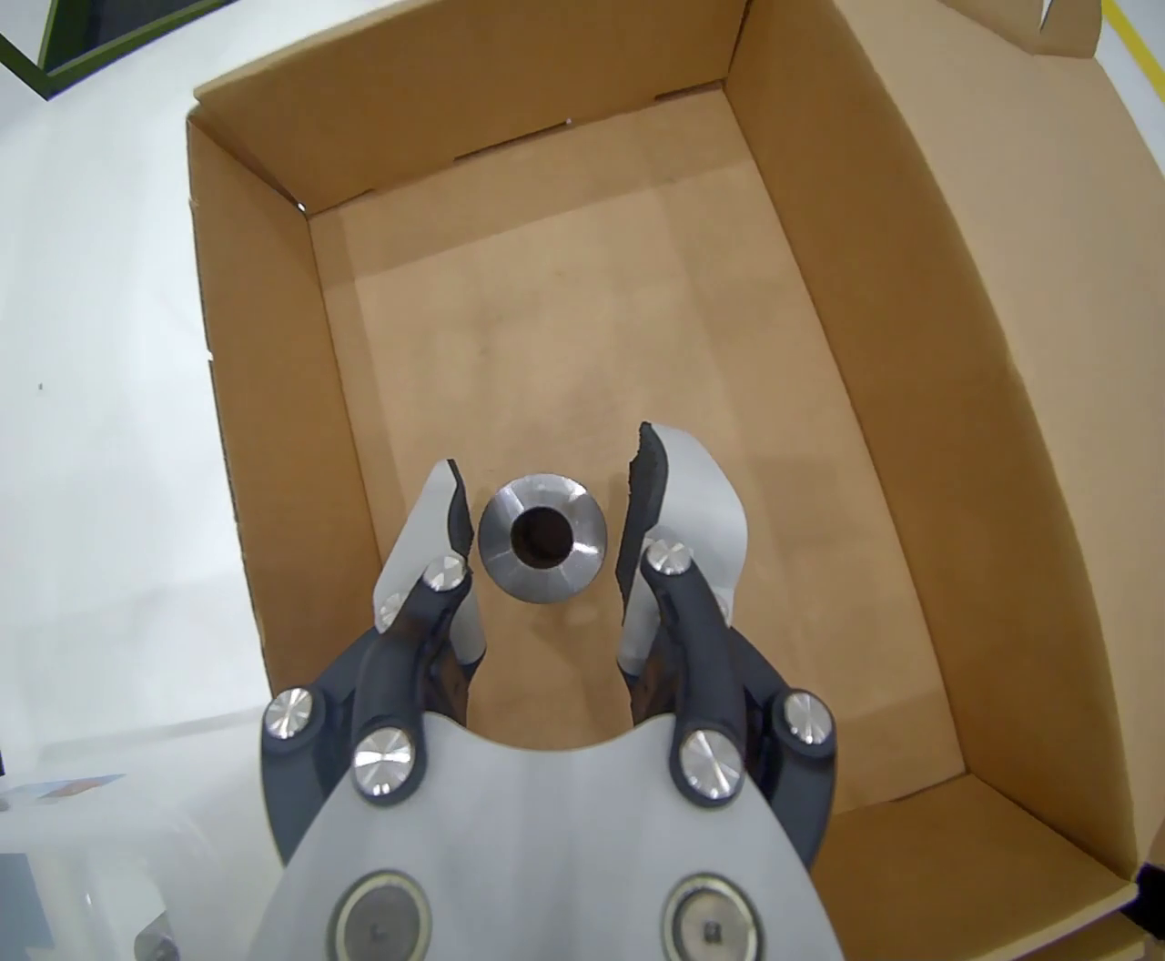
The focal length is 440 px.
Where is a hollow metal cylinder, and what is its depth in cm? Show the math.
Location: (543, 529)
Endpoints: (537, 474), (547, 602)
Size in the image = sqrt((547 - 537)^2 + (602 - 474)^2) = 128 px
True size ≈ 3.7 cm
Distance = focal length * true size / size in the image = 440 * 3.7 / 128 = 12.7 cm
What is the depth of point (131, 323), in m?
0.209
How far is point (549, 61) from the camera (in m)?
0.162
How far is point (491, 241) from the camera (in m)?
0.191
